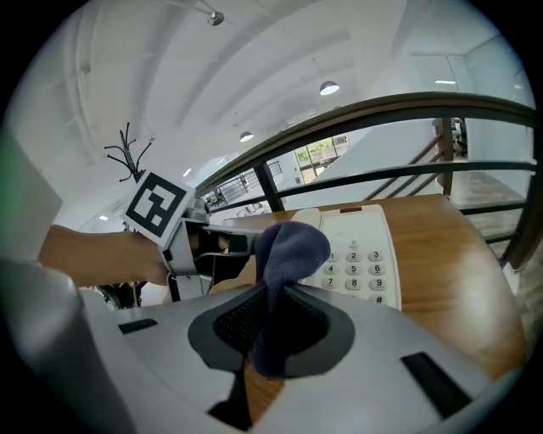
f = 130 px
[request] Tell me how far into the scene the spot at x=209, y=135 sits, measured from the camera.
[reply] 210.1 inches
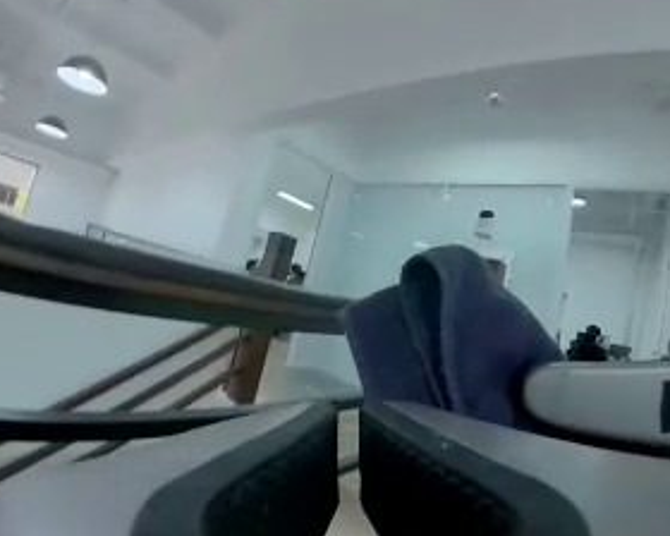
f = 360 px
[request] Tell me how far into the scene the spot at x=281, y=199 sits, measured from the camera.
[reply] 199.7 inches
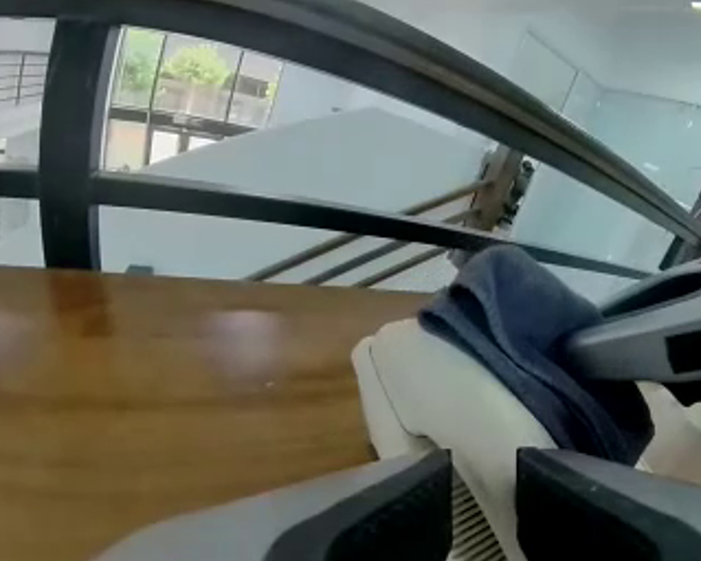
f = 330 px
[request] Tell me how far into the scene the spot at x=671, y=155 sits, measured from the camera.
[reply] 103.7 inches
